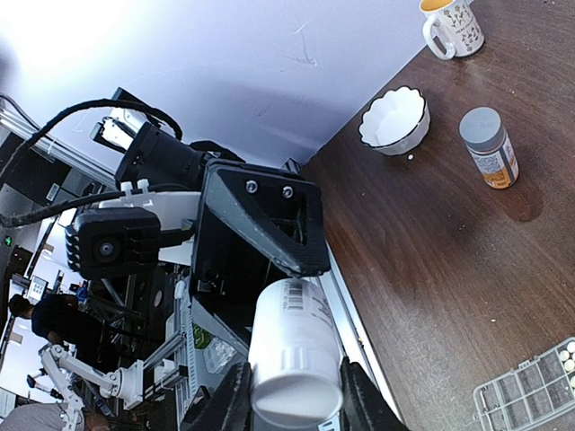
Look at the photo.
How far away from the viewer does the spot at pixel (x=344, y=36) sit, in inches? 23.2
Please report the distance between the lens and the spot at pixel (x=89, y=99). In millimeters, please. 539
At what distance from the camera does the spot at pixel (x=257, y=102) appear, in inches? 25.6
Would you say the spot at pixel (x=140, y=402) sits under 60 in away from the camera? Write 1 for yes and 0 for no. 1
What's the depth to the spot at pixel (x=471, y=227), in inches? 13.9
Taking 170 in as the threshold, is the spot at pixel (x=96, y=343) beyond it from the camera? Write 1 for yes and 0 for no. 0
